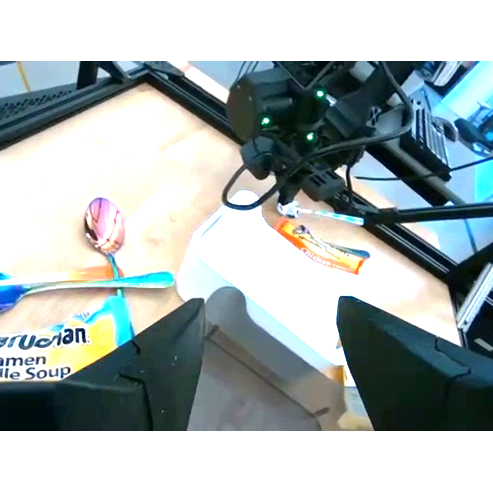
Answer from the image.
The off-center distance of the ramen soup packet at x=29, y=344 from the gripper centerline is 15.1 centimeters to the left.
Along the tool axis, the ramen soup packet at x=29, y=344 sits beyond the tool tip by 9.0 centimeters.
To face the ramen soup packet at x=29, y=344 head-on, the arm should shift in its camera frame down.
